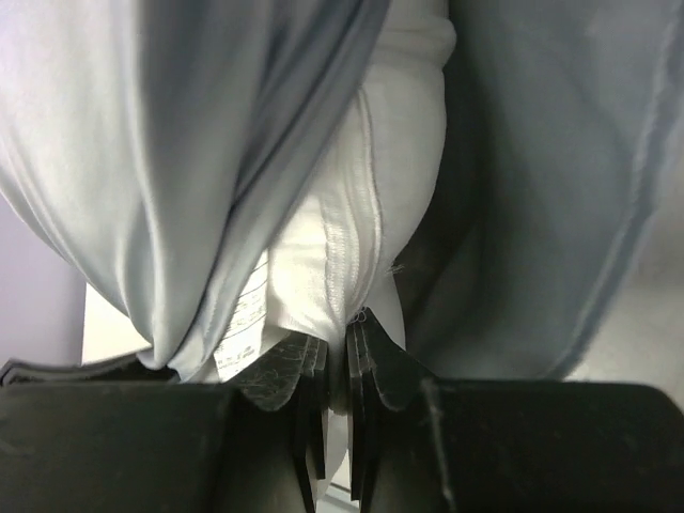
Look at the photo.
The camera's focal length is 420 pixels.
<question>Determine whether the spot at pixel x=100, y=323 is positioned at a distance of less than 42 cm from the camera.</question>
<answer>no</answer>
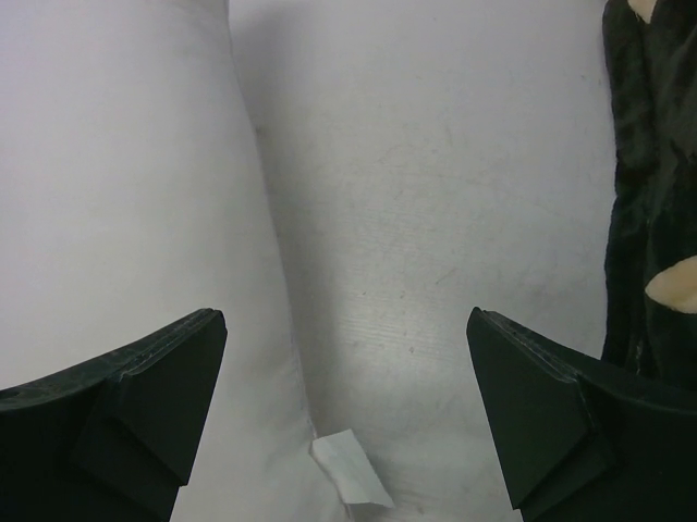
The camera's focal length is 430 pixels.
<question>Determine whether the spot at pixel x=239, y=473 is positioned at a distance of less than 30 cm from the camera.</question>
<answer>yes</answer>
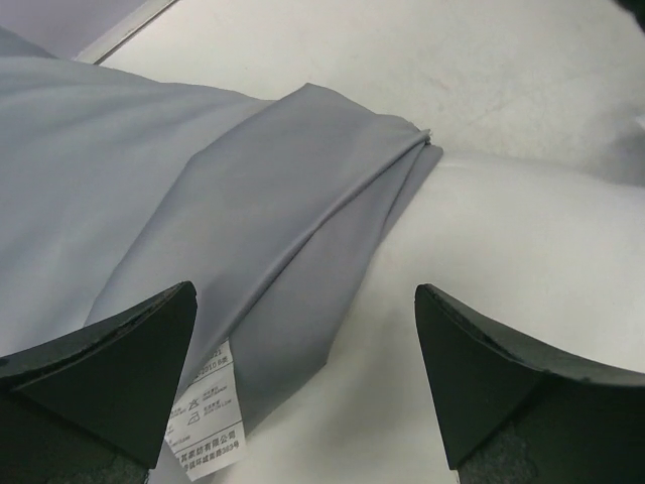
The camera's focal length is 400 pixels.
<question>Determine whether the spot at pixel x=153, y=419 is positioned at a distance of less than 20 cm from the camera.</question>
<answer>yes</answer>
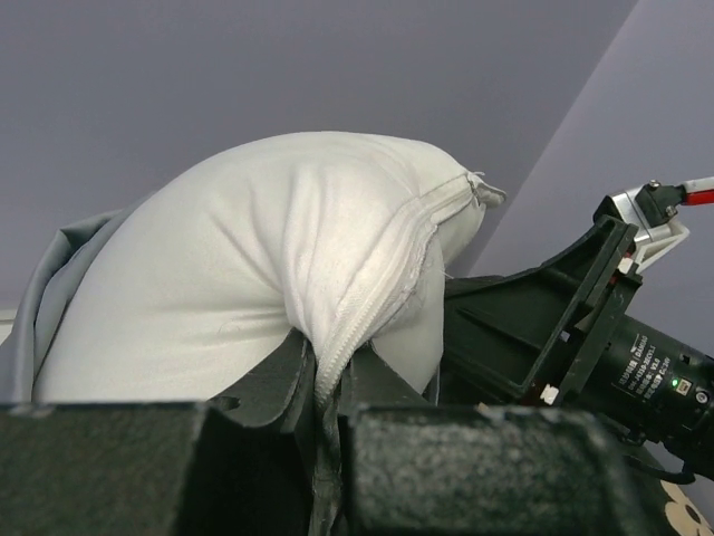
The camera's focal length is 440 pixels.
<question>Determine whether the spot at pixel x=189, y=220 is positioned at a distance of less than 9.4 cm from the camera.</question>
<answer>no</answer>
